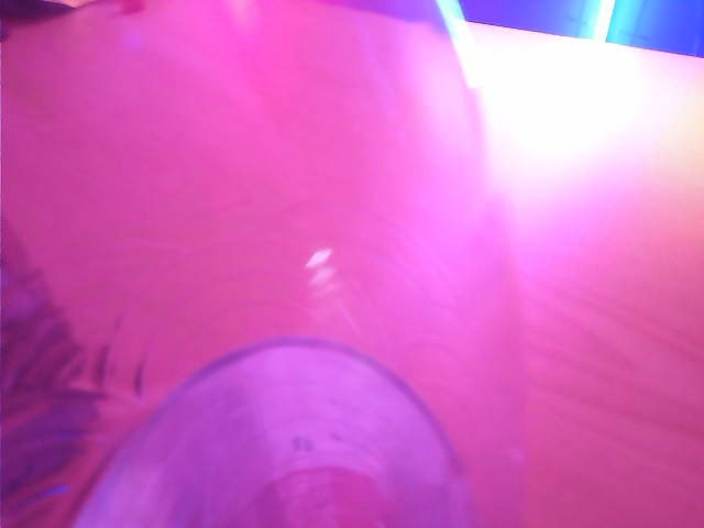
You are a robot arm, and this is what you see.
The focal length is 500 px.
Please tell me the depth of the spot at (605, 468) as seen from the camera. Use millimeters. 199
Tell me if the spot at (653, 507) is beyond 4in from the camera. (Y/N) Y
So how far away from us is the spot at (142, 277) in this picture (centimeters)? 30.4
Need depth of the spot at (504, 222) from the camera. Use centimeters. 31.4
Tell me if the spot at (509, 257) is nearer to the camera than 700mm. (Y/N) Y
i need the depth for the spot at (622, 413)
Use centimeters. 21.6
